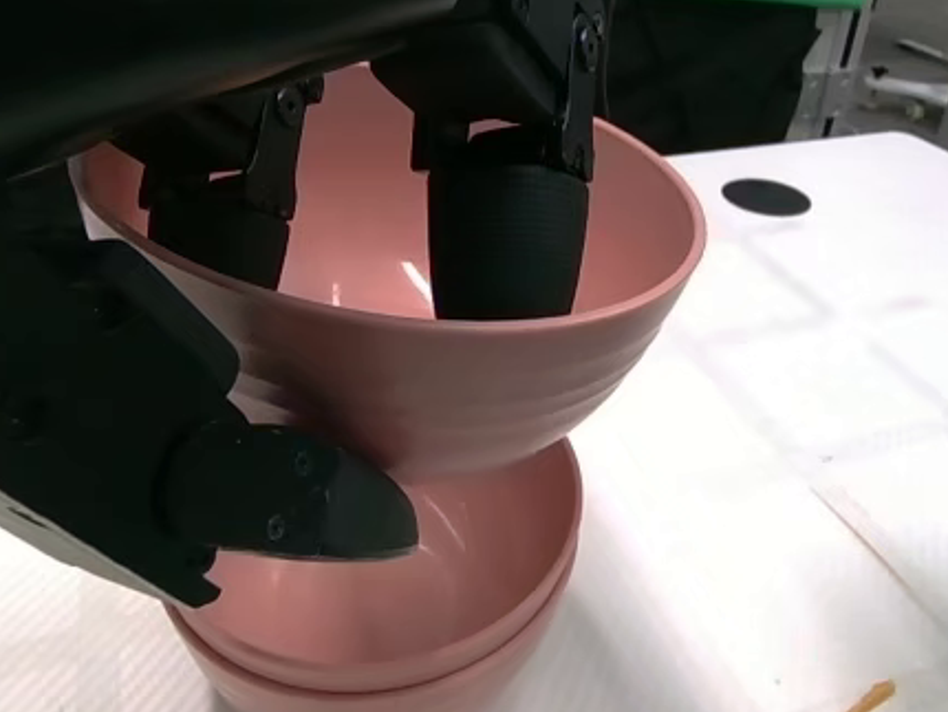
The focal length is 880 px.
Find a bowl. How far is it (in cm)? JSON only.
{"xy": [316, 624], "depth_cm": 25.9}
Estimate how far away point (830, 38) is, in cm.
103.0
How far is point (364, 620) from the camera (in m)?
0.27
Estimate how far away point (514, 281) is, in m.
0.13
